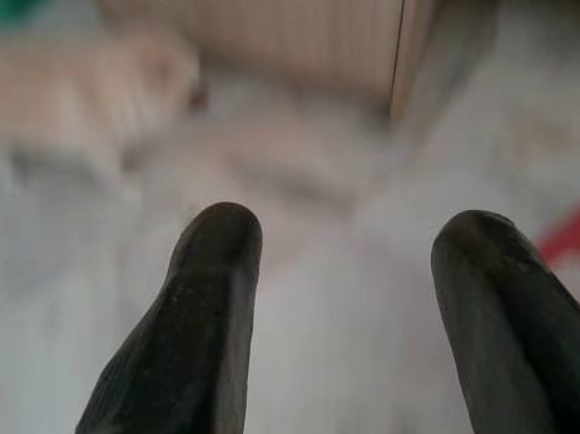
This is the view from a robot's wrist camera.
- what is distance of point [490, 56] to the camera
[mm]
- The camera is 984 millimeters from point [490, 56].
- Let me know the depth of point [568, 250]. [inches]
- That's 20.8 inches.
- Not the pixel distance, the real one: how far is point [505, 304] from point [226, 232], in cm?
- Approximately 4.8 centimeters.
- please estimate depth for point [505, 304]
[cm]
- Point [505, 304] sits about 7.1 centimeters away.
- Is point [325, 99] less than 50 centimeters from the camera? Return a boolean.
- False
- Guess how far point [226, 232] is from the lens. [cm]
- Close to 9.2 centimeters.
